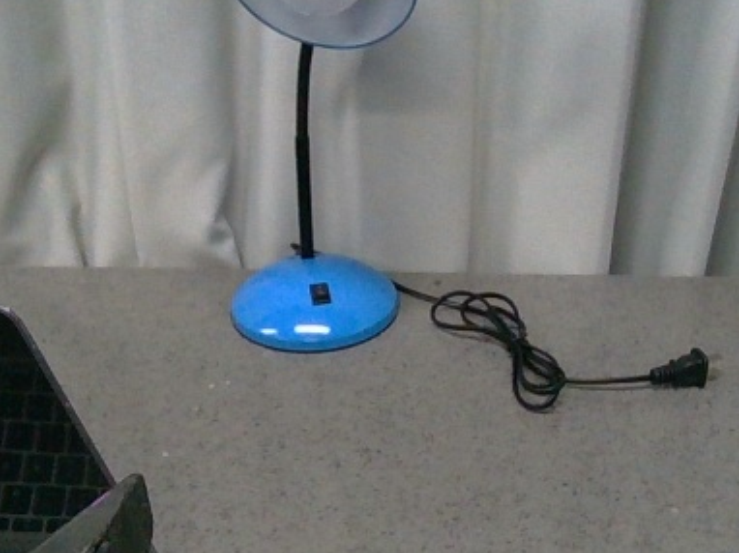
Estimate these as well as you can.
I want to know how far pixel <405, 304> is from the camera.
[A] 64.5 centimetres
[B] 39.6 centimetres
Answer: A
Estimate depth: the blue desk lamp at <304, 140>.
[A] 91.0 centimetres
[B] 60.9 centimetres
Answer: B
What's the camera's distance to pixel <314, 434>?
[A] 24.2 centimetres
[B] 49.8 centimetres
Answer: B
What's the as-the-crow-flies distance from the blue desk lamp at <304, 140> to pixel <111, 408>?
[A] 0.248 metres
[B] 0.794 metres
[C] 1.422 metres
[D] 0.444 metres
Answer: A
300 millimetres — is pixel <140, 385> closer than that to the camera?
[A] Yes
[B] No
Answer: B
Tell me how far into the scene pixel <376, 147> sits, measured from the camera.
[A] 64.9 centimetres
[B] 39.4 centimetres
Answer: A
